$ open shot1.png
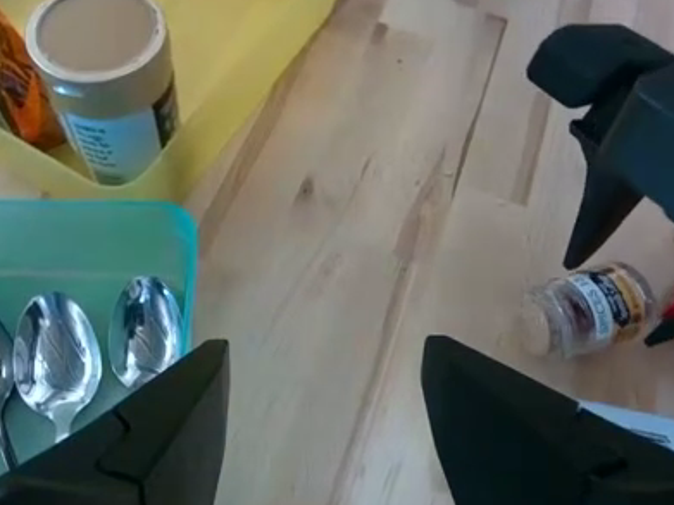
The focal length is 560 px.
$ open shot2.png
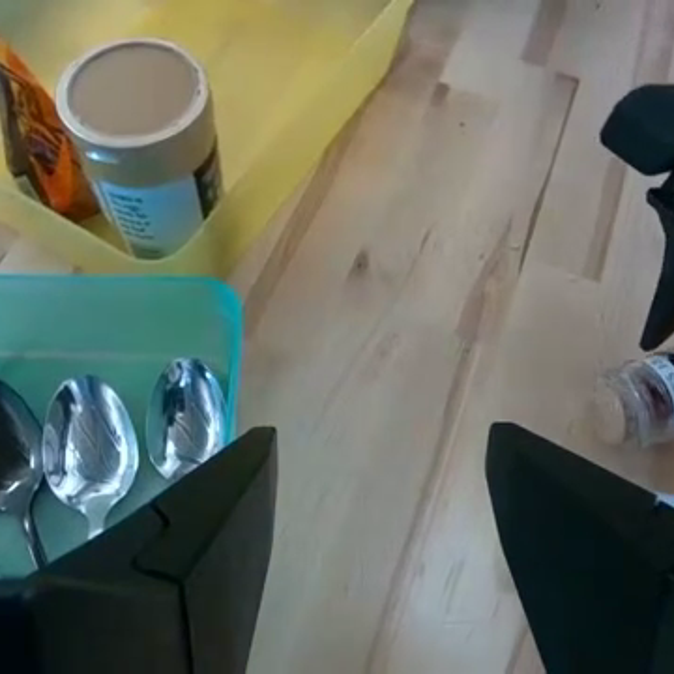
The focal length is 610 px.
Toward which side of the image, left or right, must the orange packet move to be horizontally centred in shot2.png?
Right
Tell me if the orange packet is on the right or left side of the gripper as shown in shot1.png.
Left
